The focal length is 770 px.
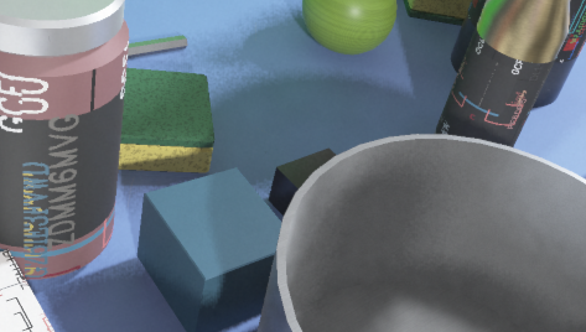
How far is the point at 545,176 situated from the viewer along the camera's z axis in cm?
33.1

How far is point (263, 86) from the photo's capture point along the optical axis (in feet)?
1.63

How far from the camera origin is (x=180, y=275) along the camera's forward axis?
0.33 m

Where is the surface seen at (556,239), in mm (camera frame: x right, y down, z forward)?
(121, 34, 343)

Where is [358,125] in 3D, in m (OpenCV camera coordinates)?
(0.042, -0.026, 0.485)

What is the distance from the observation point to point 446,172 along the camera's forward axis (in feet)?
1.11

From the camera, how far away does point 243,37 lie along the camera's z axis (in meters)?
0.54

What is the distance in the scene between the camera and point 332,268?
0.36 metres

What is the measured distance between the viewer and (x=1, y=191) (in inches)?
12.19

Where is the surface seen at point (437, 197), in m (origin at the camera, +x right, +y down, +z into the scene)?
(0.067, 0.015, 0.349)

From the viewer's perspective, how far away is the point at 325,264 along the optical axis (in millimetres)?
349

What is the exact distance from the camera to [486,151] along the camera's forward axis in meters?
0.33
